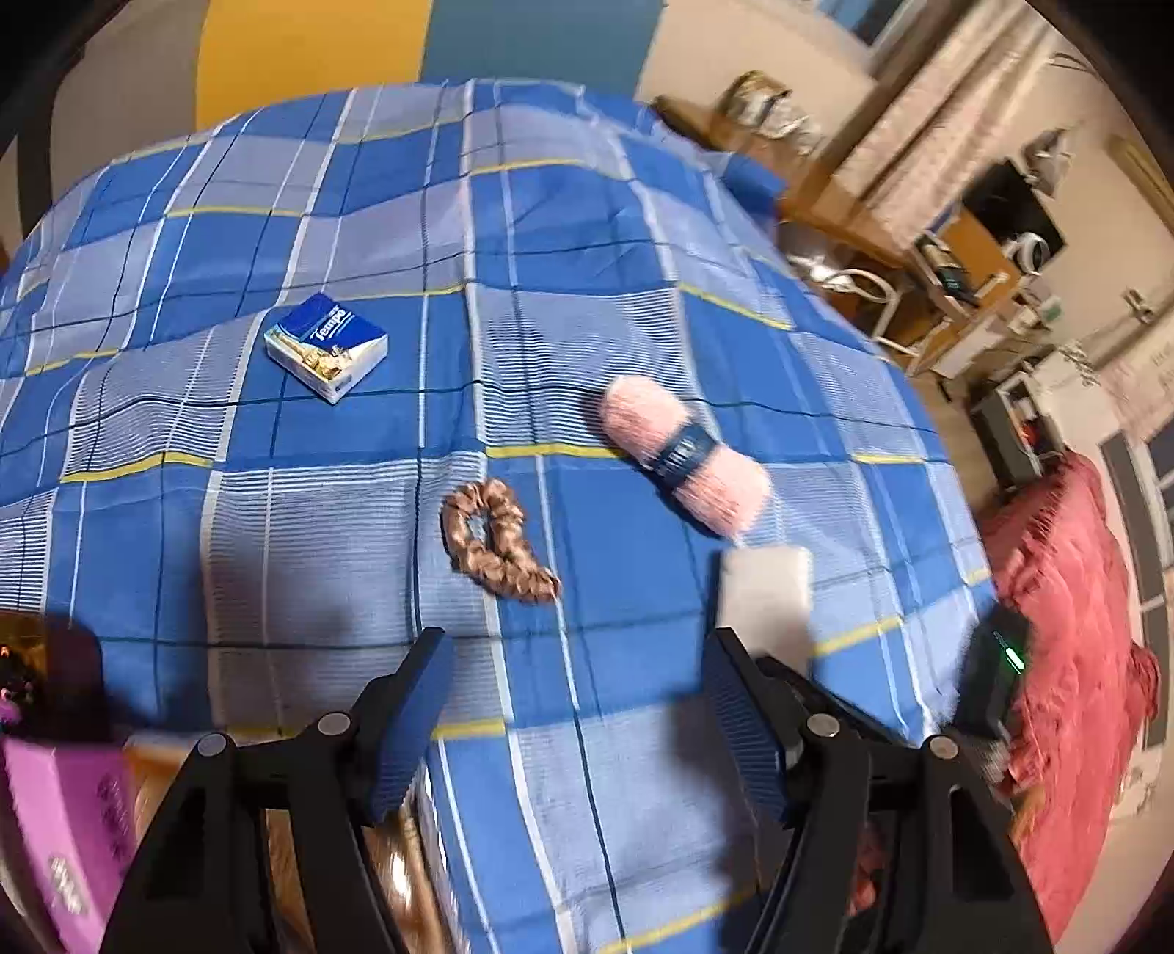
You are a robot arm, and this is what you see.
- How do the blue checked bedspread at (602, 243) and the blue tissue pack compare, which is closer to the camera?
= blue tissue pack
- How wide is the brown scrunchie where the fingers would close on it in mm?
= 40
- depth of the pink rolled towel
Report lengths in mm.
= 268
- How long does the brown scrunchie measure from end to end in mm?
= 69
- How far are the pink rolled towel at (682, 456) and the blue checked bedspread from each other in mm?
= 219
